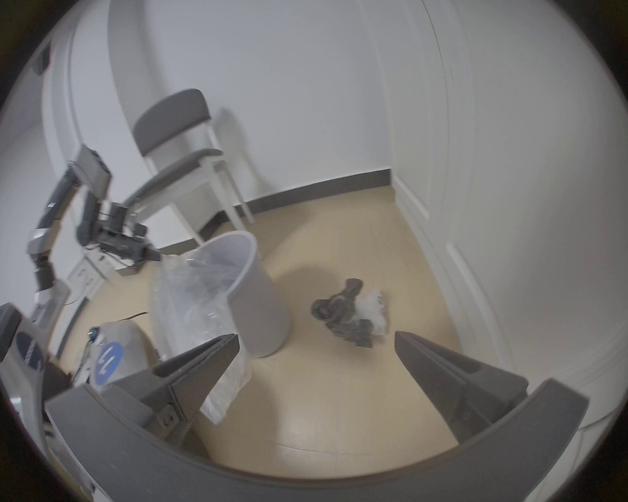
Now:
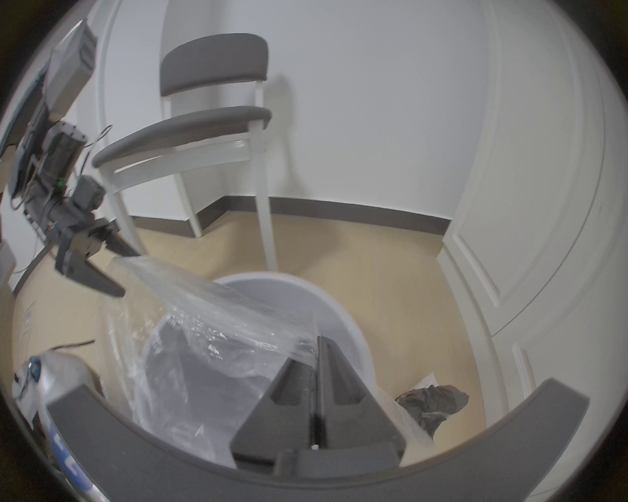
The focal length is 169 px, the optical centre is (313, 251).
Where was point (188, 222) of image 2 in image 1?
[193, 239]
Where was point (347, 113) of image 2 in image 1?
[280, 116]
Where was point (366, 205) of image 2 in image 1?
[325, 180]
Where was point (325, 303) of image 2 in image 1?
[247, 236]
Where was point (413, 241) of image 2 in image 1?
[373, 196]
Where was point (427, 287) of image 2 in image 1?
[383, 228]
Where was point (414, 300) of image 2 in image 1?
[368, 241]
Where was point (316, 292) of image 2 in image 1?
[243, 233]
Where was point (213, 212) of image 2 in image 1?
[211, 228]
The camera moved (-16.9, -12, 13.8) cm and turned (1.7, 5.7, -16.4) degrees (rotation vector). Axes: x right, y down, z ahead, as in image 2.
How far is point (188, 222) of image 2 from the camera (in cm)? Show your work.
Same point in image 1: (193, 239)
Lens distortion: too large to triangulate
Depth by eye: about 64.1 cm
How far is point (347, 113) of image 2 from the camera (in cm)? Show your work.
Same point in image 1: (280, 116)
Lens distortion: too large to triangulate
Depth by eye: about 53.1 cm
